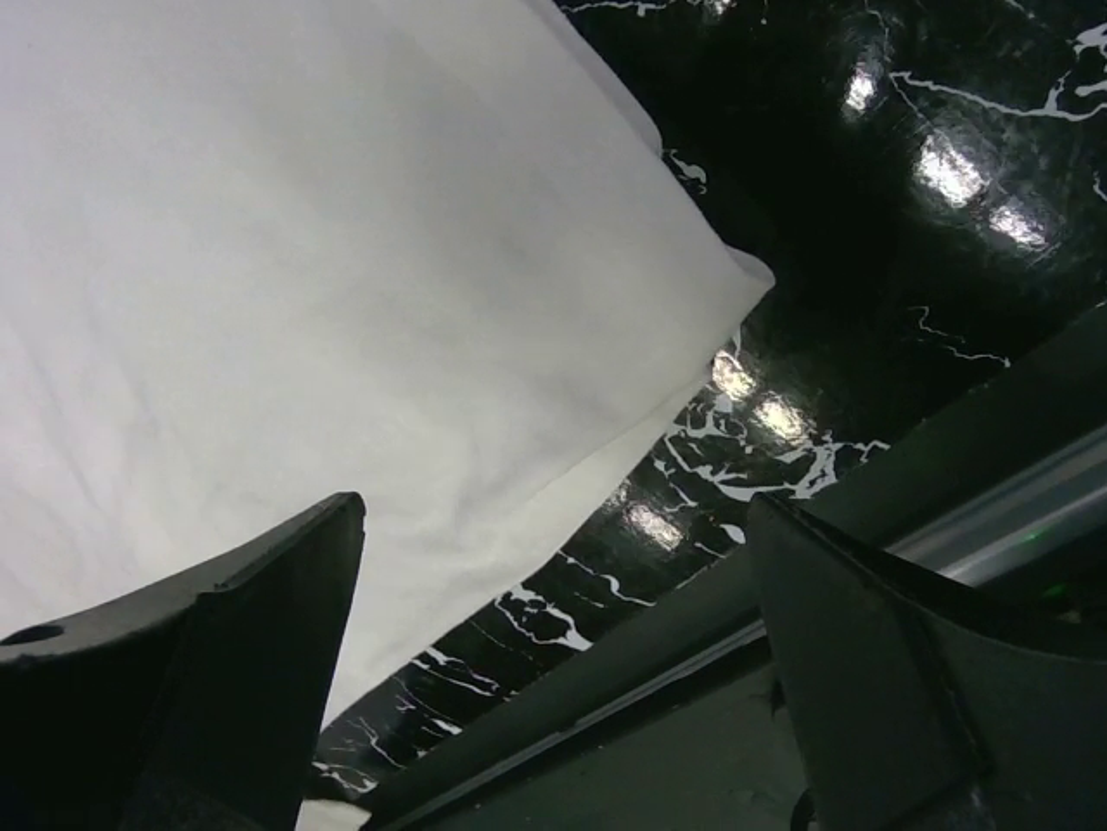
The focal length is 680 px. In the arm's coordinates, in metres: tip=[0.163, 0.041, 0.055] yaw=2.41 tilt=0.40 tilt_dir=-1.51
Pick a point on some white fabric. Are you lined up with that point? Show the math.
White fabric: pixel (329, 246)
Going straight down, the gripper lands at: (604, 398)
Offset right in the picture ≈ -0.077 m
Offset up in the picture ≈ 0.036 m
Picture right, in the arm's axes = (cos(yaw), sin(yaw)) = (cos(2.41), sin(2.41)) = (-0.744, 0.668)
Picture up, in the arm's axes = (-sin(yaw), cos(yaw)) = (-0.668, -0.744)
Move = offset right · picture right + offset up · picture up = -0.077 · (-0.744, 0.668) + 0.036 · (-0.668, -0.744) = (0.033, -0.078) m
Target = tip + move = (0.163, 0.041) + (0.033, -0.078) = (0.196, -0.037) m
Length of the move = √(0.033² + (-0.078)²) = 0.085 m
Lined up (within 0.02 m)? 0.085 ≥ 0.02, so no
